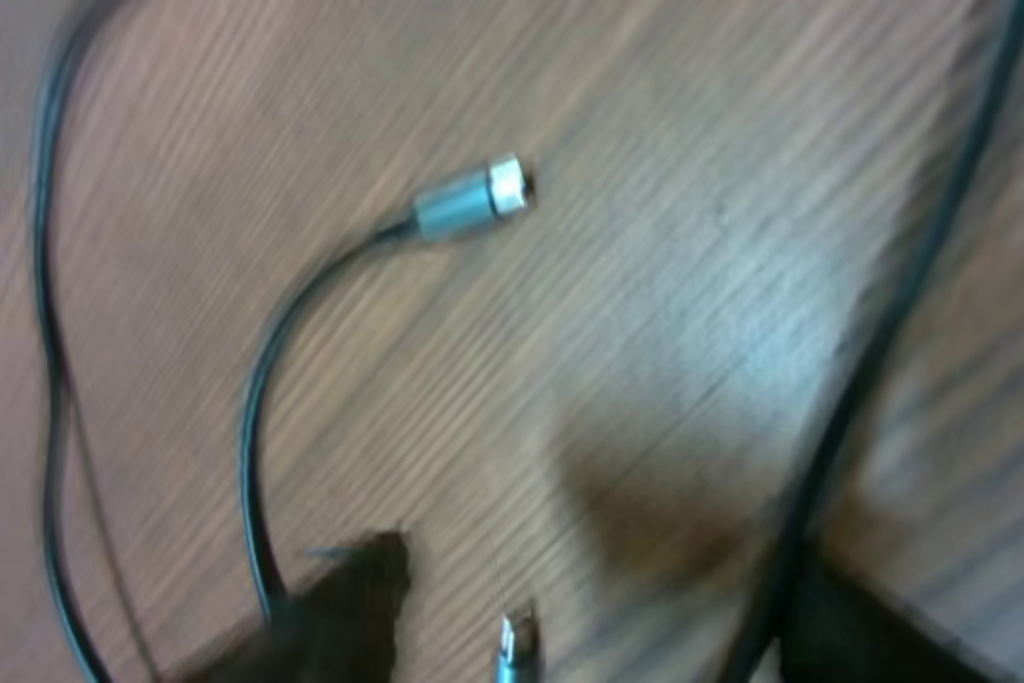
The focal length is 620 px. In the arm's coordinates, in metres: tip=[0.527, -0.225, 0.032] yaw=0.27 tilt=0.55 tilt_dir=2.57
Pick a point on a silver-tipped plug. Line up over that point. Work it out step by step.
Silver-tipped plug: at (482, 196)
Going straight down, the gripper lands at: (666, 503)
Offset right in the image ≈ -0.044 m
Offset up in the image ≈ 0.066 m
Image right, in the arm's axes = (cos(yaw), sin(yaw)) = (cos(0.27), sin(0.27)) = (0.964, 0.267)
Image up, in the arm's axes = (-sin(yaw), cos(yaw)) = (-0.267, 0.964)
Move = offset right × image right + offset up × image up = -0.044 × (0.964, 0.267) + 0.066 × (-0.267, 0.964) = (-0.060, 0.052) m
New position = tip + move = (0.527, -0.225) + (-0.060, 0.052) = (0.467, -0.173) m
Distance to move = √((-0.060)² + 0.052²) = 0.079 m
Lined up to begin with (within 0.02 m)? 0.079 ≥ 0.02, so no
